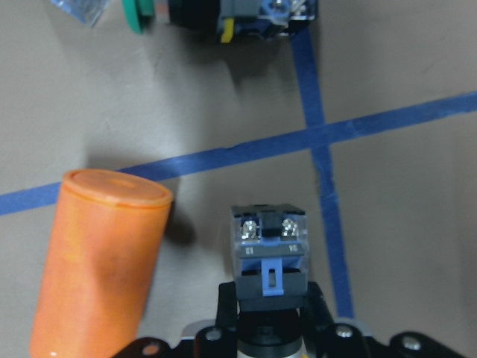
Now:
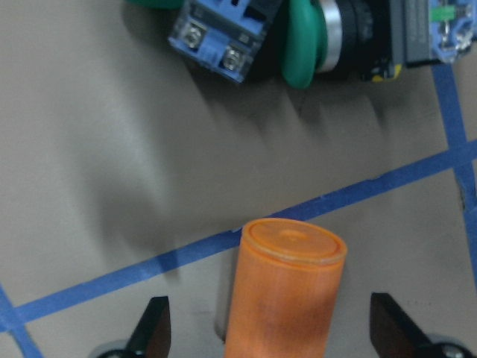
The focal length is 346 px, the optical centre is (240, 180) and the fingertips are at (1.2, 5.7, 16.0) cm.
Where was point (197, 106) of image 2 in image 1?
[52, 47]
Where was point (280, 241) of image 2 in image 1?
[104, 184]
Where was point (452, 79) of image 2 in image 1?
[312, 57]
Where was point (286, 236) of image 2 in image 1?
[113, 182]
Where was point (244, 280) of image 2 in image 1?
[59, 215]
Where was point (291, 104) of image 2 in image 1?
[148, 58]
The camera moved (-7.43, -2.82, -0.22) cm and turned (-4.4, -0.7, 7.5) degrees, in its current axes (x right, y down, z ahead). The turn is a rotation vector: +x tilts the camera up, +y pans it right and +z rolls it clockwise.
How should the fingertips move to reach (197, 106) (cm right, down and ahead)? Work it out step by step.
In image 1: (52, 47)
Lens distortion: small
With the camera's turn undone = (52, 47) rotated by (4.4, 0.7, -7.5) degrees = (34, 43)
Parallax in x = 34 - 197 = -163 px
Pixels from centre = 34 - 240 = -206 px
Depth = (focal length * move right - pixels from centre * move ahead) / parallax = (346 * (-7.43) - (-206) * (-0.22)) / (-163) = (-2570.78 - 45.32) / (-163) = -2616.1 / (-163) = 16.0 cm
Right of the camera = (x - centre x) * depth / focal length = (197 - 240) * 16.0 / 346 = -2.0 cm
Down from the camera = (y - centre y) * depth / focal length = (106 - 180) * 16.0 / 346 = -3.4 cm
Offset = (right, down, depth) - fingertips = (-2.0, -3.4, 16.0) - (1.2, 5.7, 16.0) = (-3.2, -9.1, 0.0) cm
Between the fingers? no
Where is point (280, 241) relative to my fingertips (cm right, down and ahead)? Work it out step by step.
In image 1: (104, 184)
Lens distortion: small
With the camera's turn undone = (104, 184) rotated by (4.4, 0.7, -7.5) degrees = (109, 175)
Parallax in x = 109 - 280 = -171 px
Pixels from centre = 109 - 240 = -131 px
Depth = (focal length * move right - pixels from centre * move ahead) / parallax = (346 * (-7.43) - (-131) * (-0.22)) / (-171) = (-2570.78 - 28.82) / (-171) = -2599.6 / (-171) = 15.2 cm
Right of the camera = (x - centre x) * depth / focal length = (280 - 240) * 15.2 / 346 = 1.8 cm
Down from the camera = (y - centre y) * depth / focal length = (241 - 180) * 15.2 / 346 = 2.7 cm
Offset = (right, down, depth) - fingertips = (1.8, 2.7, 15.2) - (1.2, 5.7, 16.0) = (0.6, -3.0, -0.8) cm
Between the fingers? no
